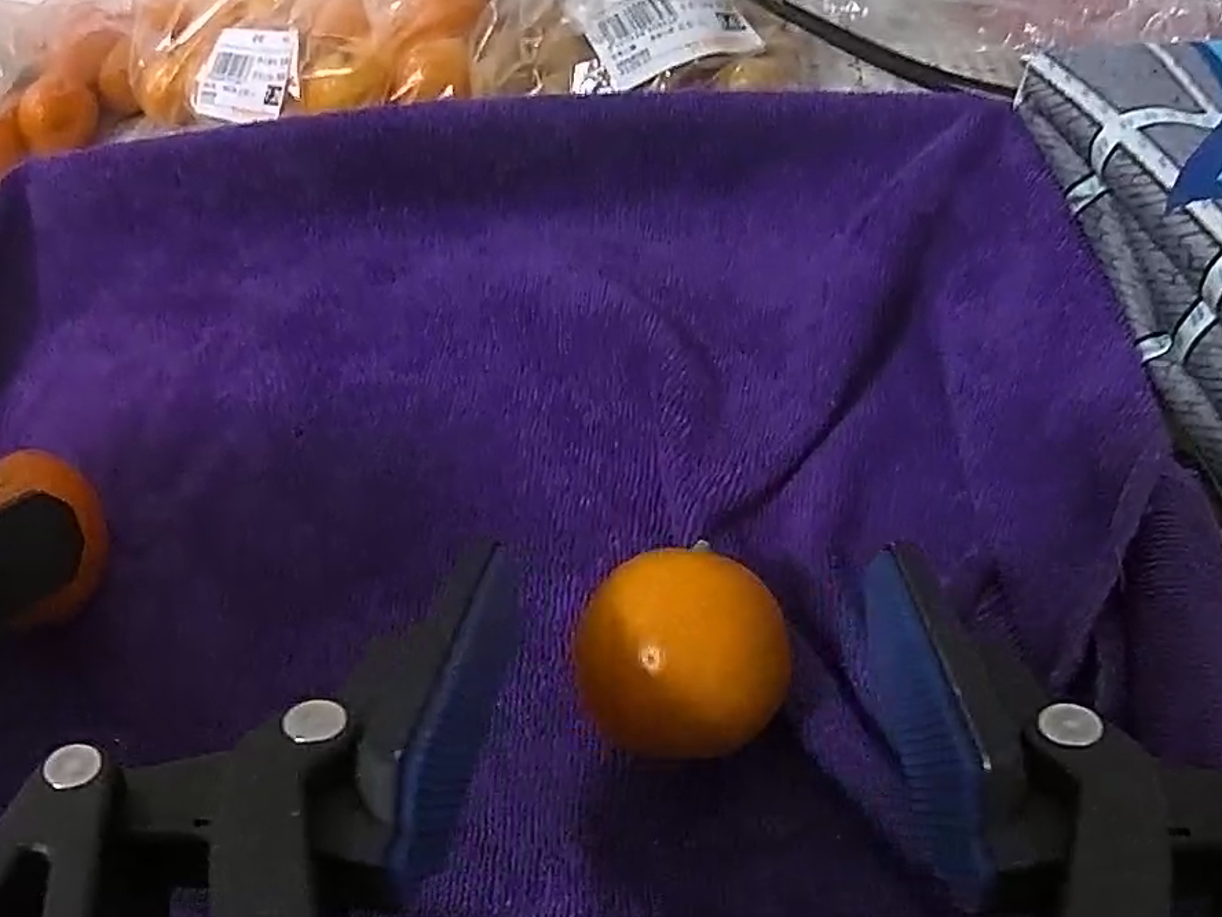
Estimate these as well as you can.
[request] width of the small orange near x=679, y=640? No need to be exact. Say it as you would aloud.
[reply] three centimetres
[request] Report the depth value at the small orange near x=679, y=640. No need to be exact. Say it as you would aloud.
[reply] twelve centimetres
